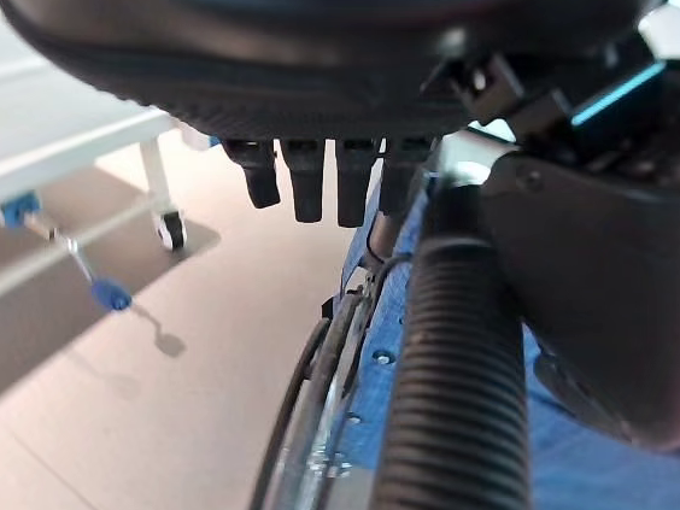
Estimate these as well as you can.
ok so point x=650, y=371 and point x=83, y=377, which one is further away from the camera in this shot Out of point x=650, y=371 and point x=83, y=377, the one further from the camera is point x=83, y=377.
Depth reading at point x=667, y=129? The z-distance from the camera to point x=667, y=129 is 0.050 m.
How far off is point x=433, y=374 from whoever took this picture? In camera coordinates, point x=433, y=374 has a depth of 0.055 m.
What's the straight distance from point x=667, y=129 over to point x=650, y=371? The estimated distance from point x=650, y=371 to point x=667, y=129 is 0.035 m.
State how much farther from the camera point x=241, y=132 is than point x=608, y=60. Subtracting the depth of point x=608, y=60 from that of point x=241, y=132 gives 0.032 m.
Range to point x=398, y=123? The distance between the lens and point x=398, y=123 is 0.071 m.
